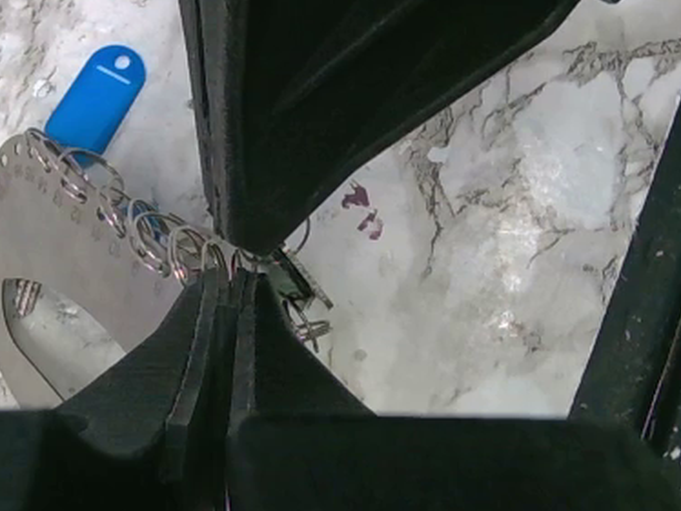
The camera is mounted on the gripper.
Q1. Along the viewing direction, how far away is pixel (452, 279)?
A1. Looking through the camera, pixel (452, 279) is about 25.1 centimetres away.

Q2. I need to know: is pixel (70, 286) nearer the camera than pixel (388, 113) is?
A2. No

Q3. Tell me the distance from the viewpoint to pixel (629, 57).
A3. The z-distance from the camera to pixel (629, 57) is 27.0 centimetres.

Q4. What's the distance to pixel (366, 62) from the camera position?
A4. Pixel (366, 62) appears at a camera distance of 13.2 centimetres.

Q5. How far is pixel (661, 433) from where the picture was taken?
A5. In this image, the depth of pixel (661, 433) is roughly 25.3 centimetres.

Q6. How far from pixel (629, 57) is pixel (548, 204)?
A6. The estimated distance from pixel (629, 57) to pixel (548, 204) is 6.6 centimetres.

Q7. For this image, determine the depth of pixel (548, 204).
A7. The distance between the lens and pixel (548, 204) is 25.8 centimetres.

